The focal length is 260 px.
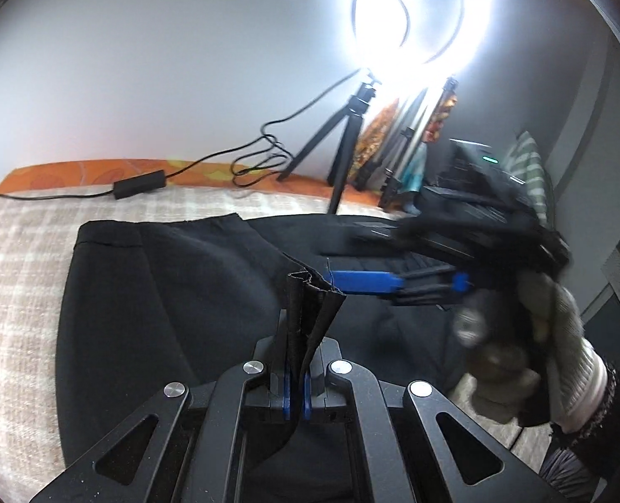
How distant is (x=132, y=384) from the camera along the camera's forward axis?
0.113 meters

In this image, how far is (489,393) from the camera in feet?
0.344

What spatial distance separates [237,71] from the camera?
25.8cm

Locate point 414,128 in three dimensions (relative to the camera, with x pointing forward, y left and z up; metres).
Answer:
(0.385, -0.186, 0.216)

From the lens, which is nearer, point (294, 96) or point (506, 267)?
point (506, 267)

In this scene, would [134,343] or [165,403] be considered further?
[134,343]

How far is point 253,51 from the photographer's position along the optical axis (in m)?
0.243

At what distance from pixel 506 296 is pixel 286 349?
0.388 feet

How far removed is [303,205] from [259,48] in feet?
0.747

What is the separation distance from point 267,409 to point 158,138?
36.1 cm

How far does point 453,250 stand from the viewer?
0.106 m

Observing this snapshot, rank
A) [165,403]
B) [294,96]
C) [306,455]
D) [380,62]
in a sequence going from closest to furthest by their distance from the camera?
[165,403], [306,455], [380,62], [294,96]

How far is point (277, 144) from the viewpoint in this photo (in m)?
0.357

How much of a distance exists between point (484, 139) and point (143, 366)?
82.9 cm

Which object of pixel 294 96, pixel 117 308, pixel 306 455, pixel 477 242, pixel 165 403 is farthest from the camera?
pixel 294 96

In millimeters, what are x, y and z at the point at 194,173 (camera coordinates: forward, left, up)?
(306, 154, 105)

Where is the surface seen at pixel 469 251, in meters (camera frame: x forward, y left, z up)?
(0.104, -0.076, 0.000)

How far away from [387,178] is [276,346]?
439mm

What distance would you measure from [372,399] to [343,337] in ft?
0.476

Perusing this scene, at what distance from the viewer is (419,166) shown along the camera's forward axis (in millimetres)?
442

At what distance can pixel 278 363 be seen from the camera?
80 mm

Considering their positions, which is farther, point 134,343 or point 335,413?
point 134,343

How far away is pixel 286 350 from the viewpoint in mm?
87
